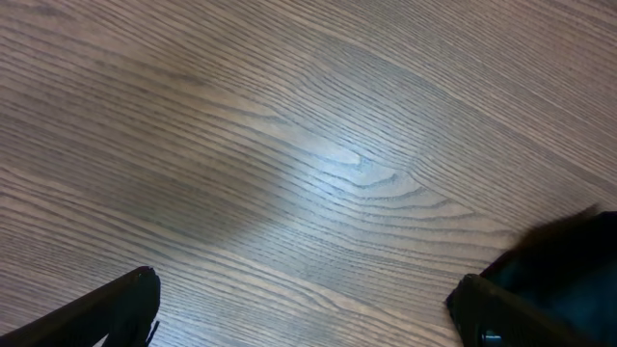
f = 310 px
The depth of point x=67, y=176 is 9.3 in.
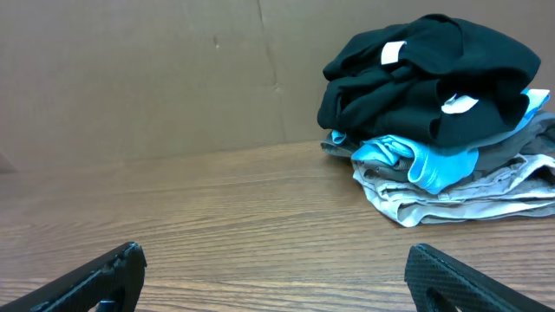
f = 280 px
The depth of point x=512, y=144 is 12.9 in.
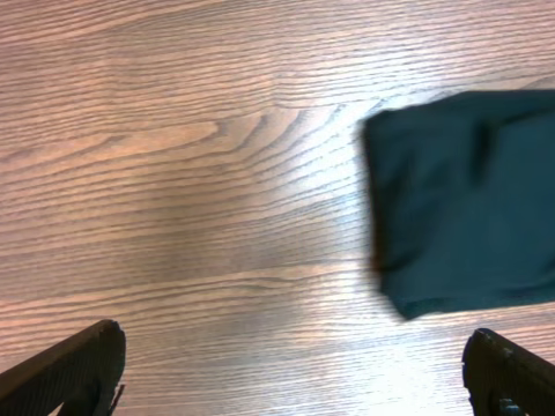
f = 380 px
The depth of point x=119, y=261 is 12.2 in.
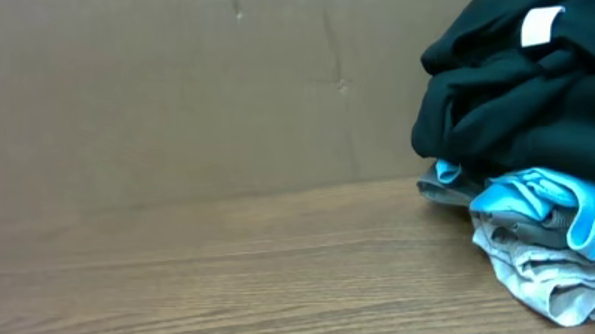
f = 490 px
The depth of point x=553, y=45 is 13.6 in.
